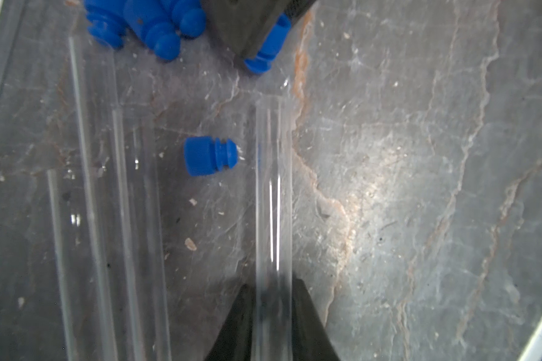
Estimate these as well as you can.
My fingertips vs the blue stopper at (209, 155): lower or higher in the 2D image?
The fingertips are lower in the 2D image.

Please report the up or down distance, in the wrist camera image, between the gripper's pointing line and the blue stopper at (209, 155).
Relative to where the jaws point in the wrist view, the blue stopper at (209, 155) is 2 inches up.

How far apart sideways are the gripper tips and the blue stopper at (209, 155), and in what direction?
The TCP must translate sideways to align with the blue stopper at (209, 155), by 1 inch left.

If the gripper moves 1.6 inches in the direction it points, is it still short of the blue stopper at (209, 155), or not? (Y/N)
N

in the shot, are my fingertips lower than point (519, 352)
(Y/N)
N.

